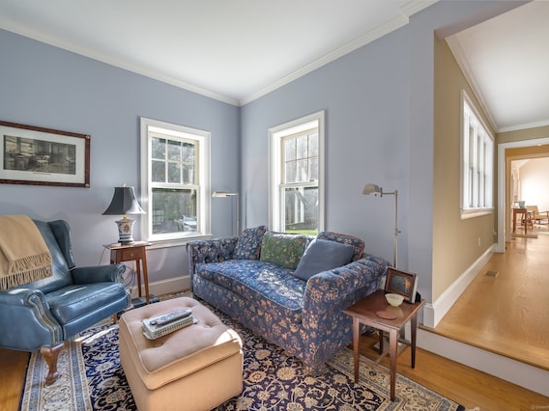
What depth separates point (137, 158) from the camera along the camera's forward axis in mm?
3069

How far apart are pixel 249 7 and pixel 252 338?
288 centimetres

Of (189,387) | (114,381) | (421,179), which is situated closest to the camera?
(189,387)

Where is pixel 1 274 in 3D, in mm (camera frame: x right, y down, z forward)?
(-1994, 504, 1788)

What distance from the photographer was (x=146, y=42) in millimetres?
2586

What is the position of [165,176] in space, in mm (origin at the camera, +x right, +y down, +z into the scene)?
(-1514, -410, 3424)

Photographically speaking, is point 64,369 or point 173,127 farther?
point 173,127

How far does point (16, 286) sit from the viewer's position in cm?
187

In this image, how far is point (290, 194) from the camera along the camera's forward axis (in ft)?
11.6

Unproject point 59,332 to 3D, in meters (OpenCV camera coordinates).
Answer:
(-1.48, 0.87, 1.69)

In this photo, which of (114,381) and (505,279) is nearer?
(114,381)

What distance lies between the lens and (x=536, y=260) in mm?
4301

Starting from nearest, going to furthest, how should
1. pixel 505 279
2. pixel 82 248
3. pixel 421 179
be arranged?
pixel 421 179, pixel 82 248, pixel 505 279

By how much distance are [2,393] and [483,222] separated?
5.77 meters

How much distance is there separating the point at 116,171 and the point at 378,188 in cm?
288

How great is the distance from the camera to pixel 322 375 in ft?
5.59

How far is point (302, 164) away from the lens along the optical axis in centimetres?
340

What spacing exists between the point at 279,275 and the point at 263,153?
1.98 meters

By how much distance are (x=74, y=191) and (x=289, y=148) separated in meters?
2.63

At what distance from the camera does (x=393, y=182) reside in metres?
2.31

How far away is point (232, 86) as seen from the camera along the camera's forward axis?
3563 mm

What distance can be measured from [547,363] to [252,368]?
74.7 inches

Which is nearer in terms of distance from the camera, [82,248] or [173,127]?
[82,248]
